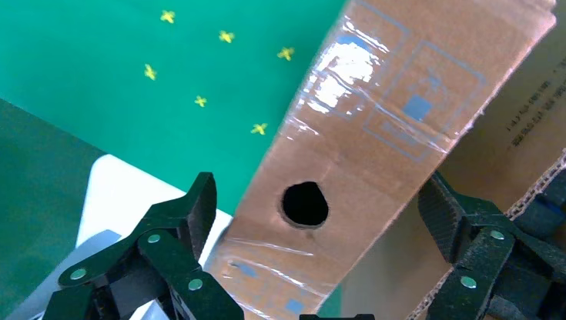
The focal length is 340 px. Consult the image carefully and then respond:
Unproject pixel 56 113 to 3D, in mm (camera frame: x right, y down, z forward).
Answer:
(-294, -61, 447)

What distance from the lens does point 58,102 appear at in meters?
0.438

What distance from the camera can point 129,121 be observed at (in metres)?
0.429

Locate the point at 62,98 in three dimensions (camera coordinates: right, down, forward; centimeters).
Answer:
(-27.7, -7.8, 43.3)

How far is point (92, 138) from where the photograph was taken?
452mm

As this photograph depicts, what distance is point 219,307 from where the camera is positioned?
7.7cm

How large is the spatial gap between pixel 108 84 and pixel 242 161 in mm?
184

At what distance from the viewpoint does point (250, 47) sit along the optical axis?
0.355 meters

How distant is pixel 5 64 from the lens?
42.8 centimetres

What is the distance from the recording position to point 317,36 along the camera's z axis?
1.103 ft

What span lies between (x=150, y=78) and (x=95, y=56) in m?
0.068

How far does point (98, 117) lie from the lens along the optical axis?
0.435 meters

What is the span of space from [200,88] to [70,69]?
165mm

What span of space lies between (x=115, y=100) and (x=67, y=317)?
1.282ft
